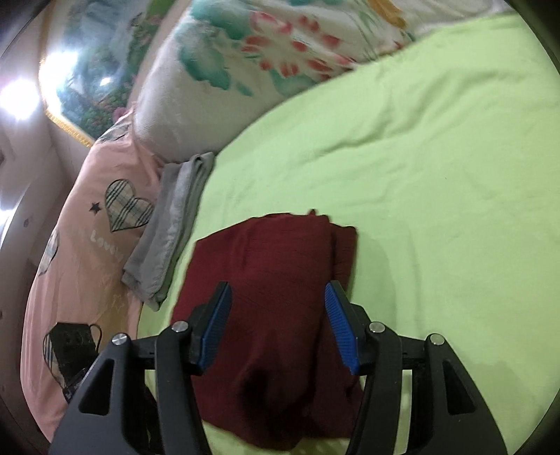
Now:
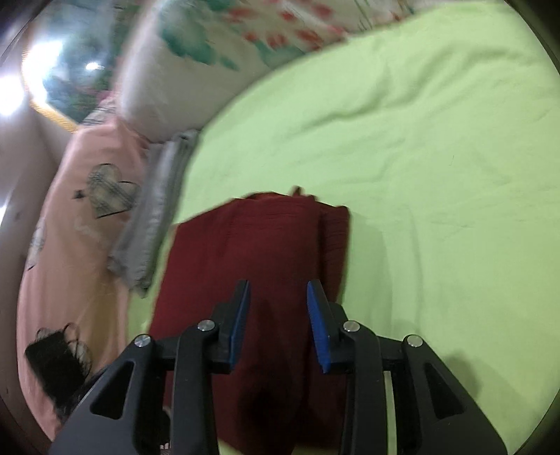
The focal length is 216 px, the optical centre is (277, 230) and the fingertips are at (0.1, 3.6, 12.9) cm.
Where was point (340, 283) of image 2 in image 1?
[347, 292]
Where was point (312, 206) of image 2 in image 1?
[324, 223]
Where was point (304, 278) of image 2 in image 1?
[316, 286]
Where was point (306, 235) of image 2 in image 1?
[319, 248]
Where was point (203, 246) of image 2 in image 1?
[227, 261]
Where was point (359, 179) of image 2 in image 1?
[365, 201]
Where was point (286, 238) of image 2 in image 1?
[303, 252]
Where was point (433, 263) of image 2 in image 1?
[429, 270]
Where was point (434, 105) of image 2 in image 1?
[431, 130]
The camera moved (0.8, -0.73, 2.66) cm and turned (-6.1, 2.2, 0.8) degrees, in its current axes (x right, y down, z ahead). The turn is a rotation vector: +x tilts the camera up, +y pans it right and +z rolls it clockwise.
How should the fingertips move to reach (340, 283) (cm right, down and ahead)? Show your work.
Same point in image 1: (347, 292)
Lens distortion: too large to triangulate
Estimated depth ≈ 15.4 cm
Right of the camera ≈ 4.7 cm
Down from the camera ≈ 4.0 cm
Offset = (right, down, depth) − fingertips = (4.7, 4.0, 15.4) − (0.1, 3.6, 12.9) = (4.6, 0.4, 2.5) cm
Between the fingers? no
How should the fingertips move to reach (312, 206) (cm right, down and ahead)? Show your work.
Same point in image 1: (324, 223)
Lens distortion: small
Without the rotation = (324, 223) rotated by (6.1, -2.2, -0.8) degrees = (316, 199)
Disparity in y = 199 − 206 = -7 px, too small to triangulate
Estimated depth ≈ 17.9 cm
Right of the camera = (x − centre x) × depth / focal length = (312 − 277) × 17.9 / 216 = 2.9 cm
Down from the camera = (y − centre y) × depth / focal length = (206 − 230) × 17.9 / 216 = -2.0 cm
Offset = (right, down, depth) − fingertips = (2.9, -2.0, 17.9) − (0.1, 3.6, 12.9) = (2.8, -5.6, 5.0) cm
Between the fingers? no
